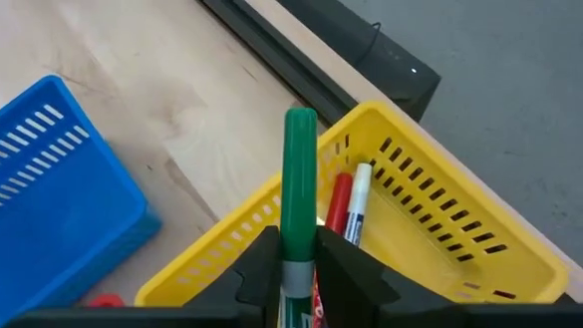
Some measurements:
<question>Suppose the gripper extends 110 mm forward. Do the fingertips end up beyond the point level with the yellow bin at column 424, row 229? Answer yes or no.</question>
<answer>Yes.</answer>
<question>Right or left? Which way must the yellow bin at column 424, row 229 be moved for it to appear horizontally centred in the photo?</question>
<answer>Left.</answer>
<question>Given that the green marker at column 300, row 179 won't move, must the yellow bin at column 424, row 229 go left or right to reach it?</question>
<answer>Left.</answer>
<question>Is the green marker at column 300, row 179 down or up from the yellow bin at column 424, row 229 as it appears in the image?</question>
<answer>Up.</answer>
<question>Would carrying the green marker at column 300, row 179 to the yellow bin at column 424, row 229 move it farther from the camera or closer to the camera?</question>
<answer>Farther.</answer>
